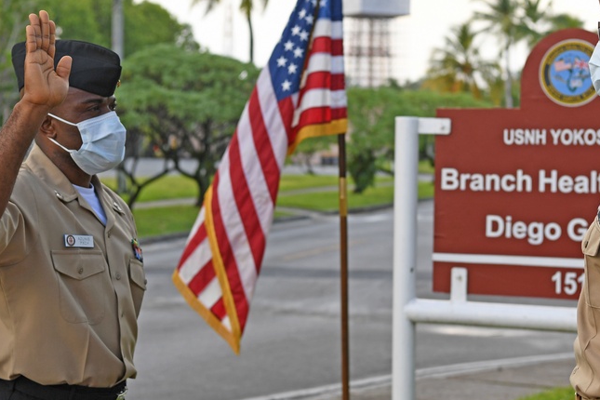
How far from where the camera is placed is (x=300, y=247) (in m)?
20.0

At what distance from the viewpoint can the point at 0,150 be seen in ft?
8.91

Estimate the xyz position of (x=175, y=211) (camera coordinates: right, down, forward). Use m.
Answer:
(-3.08, 0.29, 25.90)

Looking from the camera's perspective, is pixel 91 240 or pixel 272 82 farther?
pixel 272 82

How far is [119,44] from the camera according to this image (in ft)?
96.8

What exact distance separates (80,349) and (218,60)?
905 inches

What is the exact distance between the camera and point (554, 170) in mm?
4908

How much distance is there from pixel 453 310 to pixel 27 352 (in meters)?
2.39

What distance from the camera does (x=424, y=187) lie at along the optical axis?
141ft

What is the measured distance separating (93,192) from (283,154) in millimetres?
1710

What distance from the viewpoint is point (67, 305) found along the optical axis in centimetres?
311

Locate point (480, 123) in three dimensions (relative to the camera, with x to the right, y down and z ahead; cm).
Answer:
(86, -36, 491)

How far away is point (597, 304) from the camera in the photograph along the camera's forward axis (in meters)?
2.46

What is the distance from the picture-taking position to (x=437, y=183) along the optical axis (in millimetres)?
5035

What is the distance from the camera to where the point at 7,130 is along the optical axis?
2738mm

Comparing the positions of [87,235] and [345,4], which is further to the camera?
[345,4]

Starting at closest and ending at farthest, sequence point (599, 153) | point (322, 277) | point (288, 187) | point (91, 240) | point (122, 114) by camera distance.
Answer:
point (91, 240) → point (599, 153) → point (322, 277) → point (122, 114) → point (288, 187)

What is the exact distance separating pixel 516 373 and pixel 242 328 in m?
4.72

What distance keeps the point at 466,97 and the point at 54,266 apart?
3991 cm

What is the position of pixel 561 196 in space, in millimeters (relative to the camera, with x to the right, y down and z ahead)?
(1240, -15, 4909)

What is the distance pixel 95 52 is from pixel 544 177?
2.39 metres

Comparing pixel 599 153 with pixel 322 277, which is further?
pixel 322 277

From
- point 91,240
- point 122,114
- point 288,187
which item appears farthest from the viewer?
point 288,187
